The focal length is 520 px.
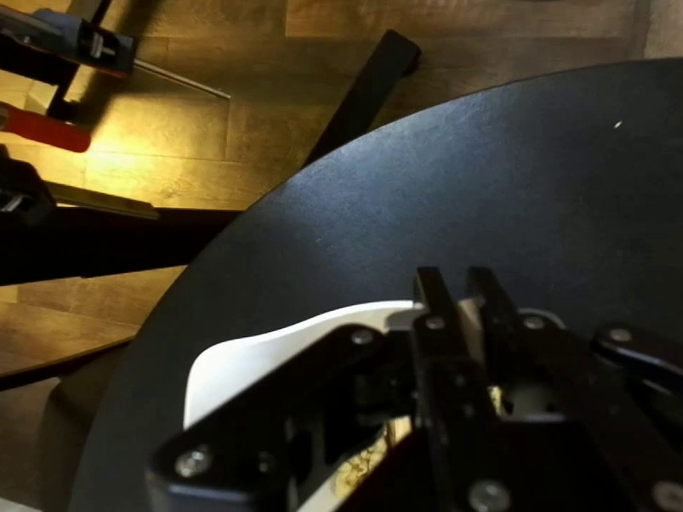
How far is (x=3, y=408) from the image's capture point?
5.112ft

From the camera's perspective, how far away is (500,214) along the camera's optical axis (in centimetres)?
39.4

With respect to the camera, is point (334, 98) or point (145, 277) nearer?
point (334, 98)

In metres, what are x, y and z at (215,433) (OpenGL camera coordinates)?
(-0.022, -0.031, -0.091)

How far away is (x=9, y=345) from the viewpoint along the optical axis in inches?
63.97

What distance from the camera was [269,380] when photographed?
10.6 cm

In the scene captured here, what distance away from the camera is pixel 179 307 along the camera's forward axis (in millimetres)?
498

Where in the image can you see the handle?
[472,326]

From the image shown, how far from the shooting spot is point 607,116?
36.6cm

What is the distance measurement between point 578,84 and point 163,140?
1217 mm

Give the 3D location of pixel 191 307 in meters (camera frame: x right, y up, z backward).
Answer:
(-0.139, -0.048, -0.494)

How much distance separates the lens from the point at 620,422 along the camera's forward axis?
8.4 cm

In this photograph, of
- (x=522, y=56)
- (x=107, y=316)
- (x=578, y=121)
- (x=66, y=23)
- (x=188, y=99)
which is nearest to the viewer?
(x=66, y=23)

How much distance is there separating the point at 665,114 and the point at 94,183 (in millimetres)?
1455

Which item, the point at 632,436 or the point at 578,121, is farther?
the point at 578,121

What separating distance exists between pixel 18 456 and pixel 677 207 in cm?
176.9

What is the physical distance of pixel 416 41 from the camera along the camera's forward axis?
1176mm

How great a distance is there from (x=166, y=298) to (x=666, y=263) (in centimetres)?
42.1
